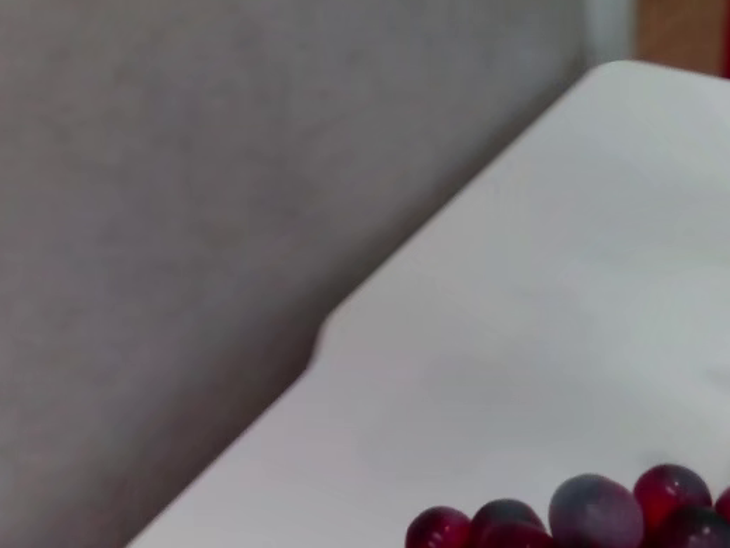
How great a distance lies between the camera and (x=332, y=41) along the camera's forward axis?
561 mm

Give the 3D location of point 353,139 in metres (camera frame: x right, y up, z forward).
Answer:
(-0.009, 0.098, 0.624)

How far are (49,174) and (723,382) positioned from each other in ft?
1.36

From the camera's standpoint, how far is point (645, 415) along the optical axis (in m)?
0.53

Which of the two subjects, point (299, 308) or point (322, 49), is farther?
point (299, 308)

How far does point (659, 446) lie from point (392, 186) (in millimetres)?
283

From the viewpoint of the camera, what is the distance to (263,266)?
1.990 ft

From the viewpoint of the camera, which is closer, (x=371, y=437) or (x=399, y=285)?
(x=371, y=437)

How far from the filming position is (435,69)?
2.150 ft

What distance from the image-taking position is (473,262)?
0.66m

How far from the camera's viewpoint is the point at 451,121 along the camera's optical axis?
70.2cm

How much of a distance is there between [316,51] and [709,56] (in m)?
1.52

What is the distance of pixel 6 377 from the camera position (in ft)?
1.55

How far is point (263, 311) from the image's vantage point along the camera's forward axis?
0.62m

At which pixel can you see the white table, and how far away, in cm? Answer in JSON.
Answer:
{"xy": [576, 315], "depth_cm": 59.8}

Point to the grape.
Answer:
(604, 538)

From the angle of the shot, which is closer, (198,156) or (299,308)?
(198,156)

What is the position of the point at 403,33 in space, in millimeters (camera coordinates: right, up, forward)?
(27, 171, 608)

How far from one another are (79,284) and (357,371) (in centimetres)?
20.4
